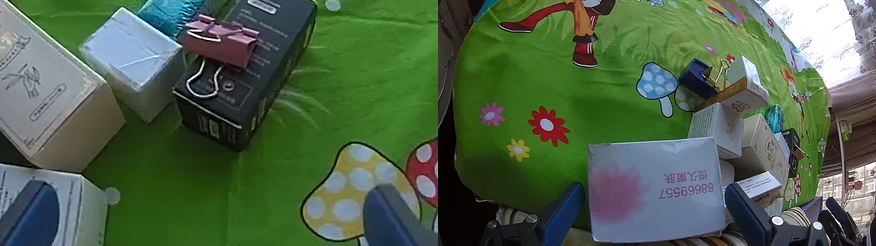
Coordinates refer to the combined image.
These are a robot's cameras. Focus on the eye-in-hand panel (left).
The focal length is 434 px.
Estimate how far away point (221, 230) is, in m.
0.205
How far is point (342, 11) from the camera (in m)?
0.268
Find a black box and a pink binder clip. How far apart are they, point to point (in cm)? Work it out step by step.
Black box: at (247, 65), depth ~ 20.2 cm
Pink binder clip: at (220, 44), depth ~ 20.0 cm
Offset across the image ~ 1.6 cm
Depth offset = 20.2 - 20.0 = 0.2 cm
Total distance = sqrt(offset across the image**2 + depth offset**2) = sqrt(1.6**2 + 0.2**2) = 1.6 cm
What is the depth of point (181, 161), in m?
0.224
